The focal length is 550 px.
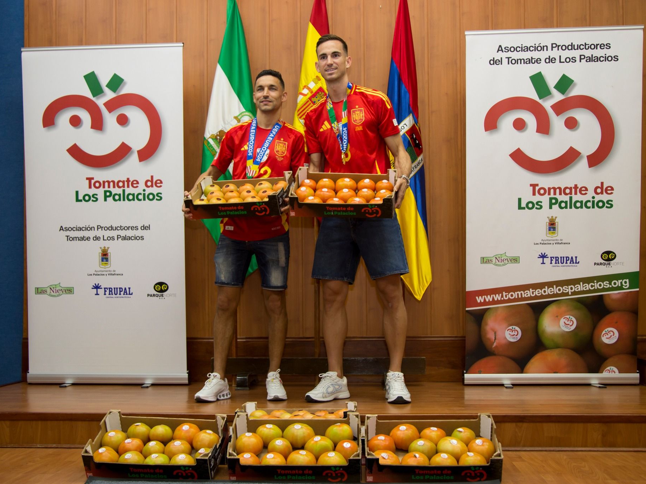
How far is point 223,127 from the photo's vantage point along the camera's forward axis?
331cm

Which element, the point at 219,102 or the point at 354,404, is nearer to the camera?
the point at 354,404

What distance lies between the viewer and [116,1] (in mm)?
3604

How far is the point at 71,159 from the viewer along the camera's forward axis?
329 centimetres

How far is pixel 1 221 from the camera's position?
356 cm

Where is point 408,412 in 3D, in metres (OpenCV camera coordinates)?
(0.38, 0.77, 2.47)

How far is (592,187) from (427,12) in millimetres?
1498

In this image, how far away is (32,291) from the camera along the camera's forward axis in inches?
129

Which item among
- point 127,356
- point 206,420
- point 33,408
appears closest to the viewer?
point 206,420

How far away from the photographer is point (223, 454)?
6.84 ft

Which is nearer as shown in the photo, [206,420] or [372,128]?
[206,420]

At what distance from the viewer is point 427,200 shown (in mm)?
3489

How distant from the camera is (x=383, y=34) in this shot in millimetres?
3487

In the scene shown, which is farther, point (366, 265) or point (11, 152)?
point (11, 152)

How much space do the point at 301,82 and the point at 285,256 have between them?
117 cm

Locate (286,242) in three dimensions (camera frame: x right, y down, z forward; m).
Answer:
(-0.19, 0.00, 2.83)

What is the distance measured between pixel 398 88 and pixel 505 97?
0.62m

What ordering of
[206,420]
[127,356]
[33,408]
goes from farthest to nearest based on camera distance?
1. [127,356]
2. [33,408]
3. [206,420]

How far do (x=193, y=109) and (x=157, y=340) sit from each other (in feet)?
4.94

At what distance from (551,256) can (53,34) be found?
3452 mm

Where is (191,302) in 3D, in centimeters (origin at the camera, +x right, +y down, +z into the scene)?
(-86, 40, 357)

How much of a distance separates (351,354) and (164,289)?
1.22 meters

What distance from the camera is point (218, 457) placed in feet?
6.59
